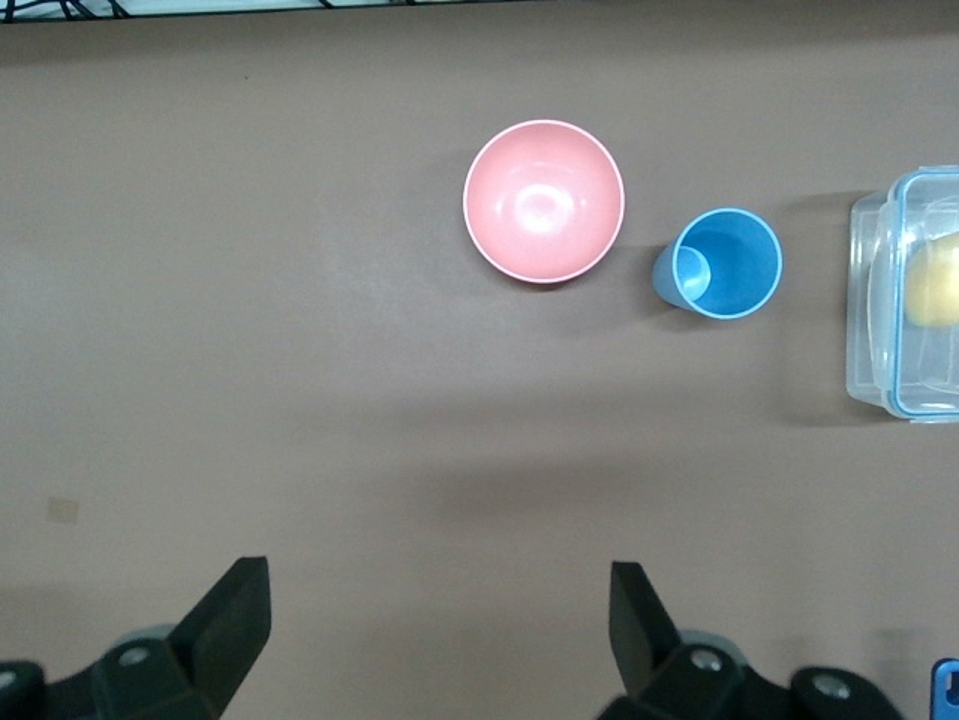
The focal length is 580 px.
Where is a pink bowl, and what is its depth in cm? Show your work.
Position in the image: (544, 201)
Edge pixels: (486, 144), (600, 257)
Apparent size = sqrt((600 - 486)^2 + (257 - 144)^2) = 161 px
Actual size ≈ 13.5 cm
Depth = focal length * actual size / apparent size = 580 * 13.5 / 161 = 48.6 cm
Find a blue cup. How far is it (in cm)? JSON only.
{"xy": [721, 270], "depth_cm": 51.3}
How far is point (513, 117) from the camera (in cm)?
53.0
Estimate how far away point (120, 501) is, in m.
0.557
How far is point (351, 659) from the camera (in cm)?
56.5
